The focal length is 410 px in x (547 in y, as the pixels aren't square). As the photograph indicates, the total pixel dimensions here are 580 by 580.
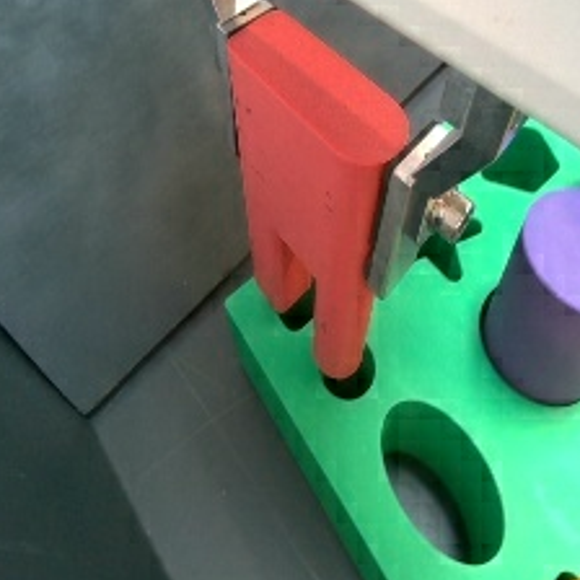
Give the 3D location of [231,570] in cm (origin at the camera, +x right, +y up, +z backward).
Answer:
(-2.9, -10.5, -20.4)

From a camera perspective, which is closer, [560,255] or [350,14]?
[560,255]

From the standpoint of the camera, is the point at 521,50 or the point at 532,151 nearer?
the point at 521,50

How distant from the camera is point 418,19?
2.76 inches

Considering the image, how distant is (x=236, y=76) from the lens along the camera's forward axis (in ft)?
0.441

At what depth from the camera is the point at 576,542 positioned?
154 millimetres

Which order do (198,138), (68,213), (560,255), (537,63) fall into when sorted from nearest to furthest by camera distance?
(537,63) → (560,255) → (68,213) → (198,138)

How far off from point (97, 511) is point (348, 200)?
0.545ft

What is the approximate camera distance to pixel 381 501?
0.166 metres

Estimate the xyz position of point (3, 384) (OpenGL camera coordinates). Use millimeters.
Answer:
(-140, -35, -196)

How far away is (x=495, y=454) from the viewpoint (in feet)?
0.558

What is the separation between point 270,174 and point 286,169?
0.039 feet

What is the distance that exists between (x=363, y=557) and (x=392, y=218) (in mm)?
117

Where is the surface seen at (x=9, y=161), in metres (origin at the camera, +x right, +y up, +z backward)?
(-0.156, 0.053, -0.220)

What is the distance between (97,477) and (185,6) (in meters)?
0.223

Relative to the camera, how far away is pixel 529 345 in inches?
6.50

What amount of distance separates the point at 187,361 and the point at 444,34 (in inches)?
8.82

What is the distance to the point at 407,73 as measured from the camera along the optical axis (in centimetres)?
35.5

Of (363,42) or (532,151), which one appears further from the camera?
(363,42)

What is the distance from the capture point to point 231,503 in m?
0.219

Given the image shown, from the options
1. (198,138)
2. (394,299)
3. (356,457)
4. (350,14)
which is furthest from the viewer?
(350,14)

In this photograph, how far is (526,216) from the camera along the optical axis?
0.162m

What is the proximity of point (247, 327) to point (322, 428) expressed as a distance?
0.056 metres
